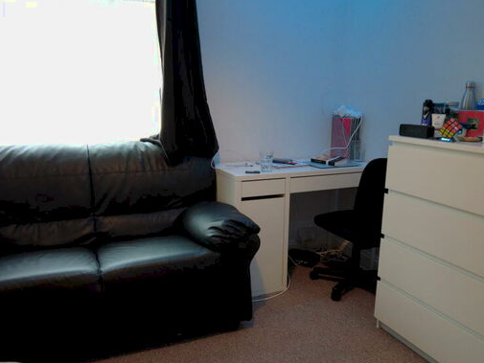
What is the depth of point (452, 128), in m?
1.631
